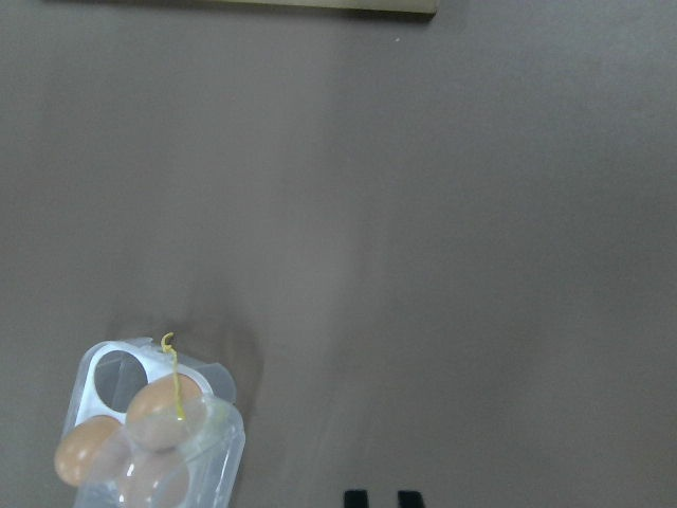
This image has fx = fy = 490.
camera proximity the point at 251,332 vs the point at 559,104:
the point at 559,104
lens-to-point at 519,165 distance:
30.0 cm
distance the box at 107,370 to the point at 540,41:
35.4 cm
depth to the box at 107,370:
33.7 cm
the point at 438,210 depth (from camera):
31.2 cm
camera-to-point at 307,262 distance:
33.3 cm
